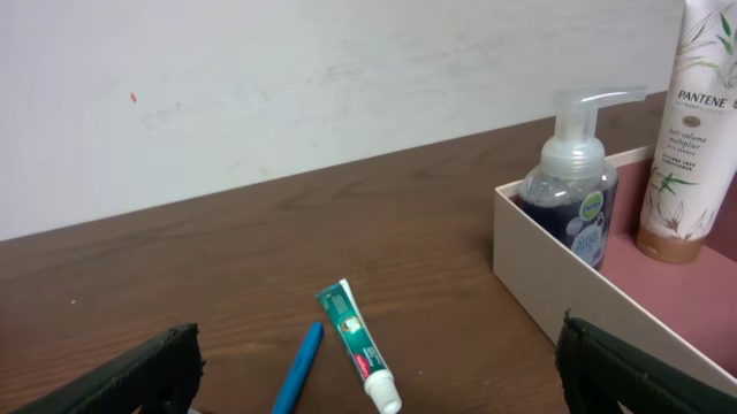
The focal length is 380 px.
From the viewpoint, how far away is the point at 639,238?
0.343 meters

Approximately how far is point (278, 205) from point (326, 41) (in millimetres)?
244

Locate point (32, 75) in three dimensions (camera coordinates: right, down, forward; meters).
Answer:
(-0.440, -0.172, 0.481)

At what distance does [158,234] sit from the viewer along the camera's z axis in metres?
0.523

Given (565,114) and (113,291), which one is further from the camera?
(113,291)

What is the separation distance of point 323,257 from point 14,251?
1.592 feet

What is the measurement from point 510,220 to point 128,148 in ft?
1.782

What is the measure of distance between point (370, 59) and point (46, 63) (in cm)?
42.6

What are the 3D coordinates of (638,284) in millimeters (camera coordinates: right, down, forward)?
(224, 65, 310)

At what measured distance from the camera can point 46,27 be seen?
460mm

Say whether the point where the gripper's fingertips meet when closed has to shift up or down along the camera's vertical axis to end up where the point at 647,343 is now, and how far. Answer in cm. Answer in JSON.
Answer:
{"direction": "down", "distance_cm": 3.3}

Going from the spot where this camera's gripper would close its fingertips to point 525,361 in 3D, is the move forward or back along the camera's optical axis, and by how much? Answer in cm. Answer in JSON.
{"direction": "forward", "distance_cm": 17.4}

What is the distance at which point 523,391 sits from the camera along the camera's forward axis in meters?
0.250

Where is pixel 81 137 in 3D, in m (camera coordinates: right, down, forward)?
(-0.414, -0.100, 0.528)

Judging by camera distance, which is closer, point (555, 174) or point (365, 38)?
point (555, 174)

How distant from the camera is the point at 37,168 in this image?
0.537 metres

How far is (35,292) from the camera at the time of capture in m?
0.445

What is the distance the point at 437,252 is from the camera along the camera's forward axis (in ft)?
1.289

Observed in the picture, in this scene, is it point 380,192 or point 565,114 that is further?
point 380,192

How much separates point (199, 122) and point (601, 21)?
2.134 feet

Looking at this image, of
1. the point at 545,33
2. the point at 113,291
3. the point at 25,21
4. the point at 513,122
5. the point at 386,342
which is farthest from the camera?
the point at 513,122

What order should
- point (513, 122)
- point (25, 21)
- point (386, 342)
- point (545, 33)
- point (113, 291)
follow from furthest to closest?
point (513, 122)
point (545, 33)
point (25, 21)
point (113, 291)
point (386, 342)

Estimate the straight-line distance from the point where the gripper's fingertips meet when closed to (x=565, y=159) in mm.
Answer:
228

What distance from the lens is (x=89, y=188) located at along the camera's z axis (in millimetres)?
565

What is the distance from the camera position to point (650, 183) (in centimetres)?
31.9

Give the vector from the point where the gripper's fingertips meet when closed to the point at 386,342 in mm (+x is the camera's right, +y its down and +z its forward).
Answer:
(13, 76, 210)

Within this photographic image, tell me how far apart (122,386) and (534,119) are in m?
0.706
